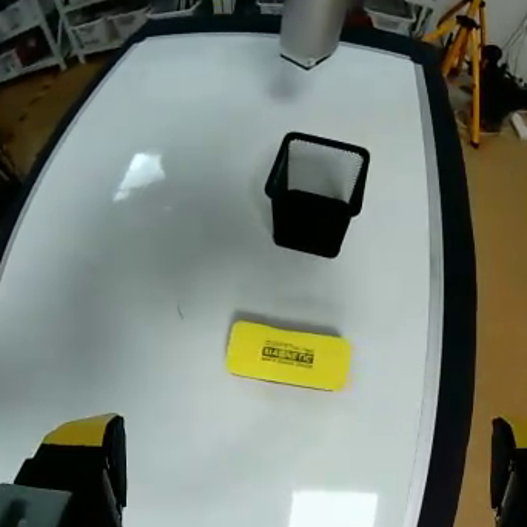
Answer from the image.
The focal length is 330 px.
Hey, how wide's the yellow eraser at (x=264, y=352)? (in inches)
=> Around 2 in
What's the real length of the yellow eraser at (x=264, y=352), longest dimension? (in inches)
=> Around 4 in
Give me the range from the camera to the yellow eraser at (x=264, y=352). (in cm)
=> Around 28 cm
